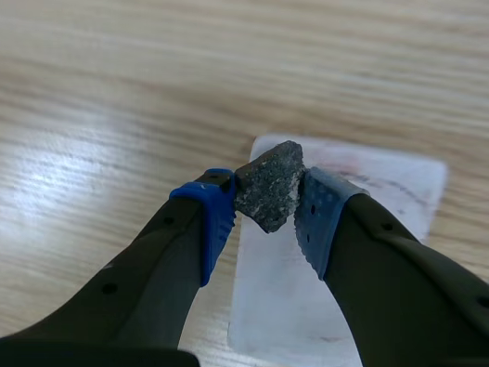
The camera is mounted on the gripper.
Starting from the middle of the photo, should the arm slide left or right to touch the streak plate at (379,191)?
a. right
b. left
a
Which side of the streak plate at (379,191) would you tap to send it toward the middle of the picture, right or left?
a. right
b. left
a
